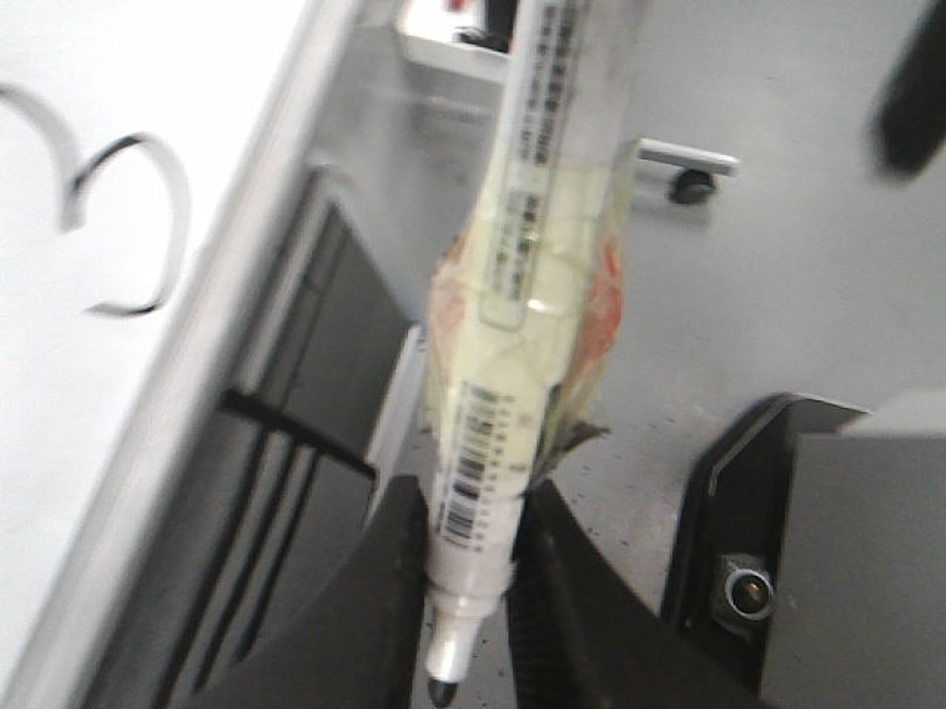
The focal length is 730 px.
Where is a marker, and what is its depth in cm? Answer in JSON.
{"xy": [526, 288], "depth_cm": 8.7}
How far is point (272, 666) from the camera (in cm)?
6.6
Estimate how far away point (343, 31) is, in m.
0.295
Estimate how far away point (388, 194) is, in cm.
48.5
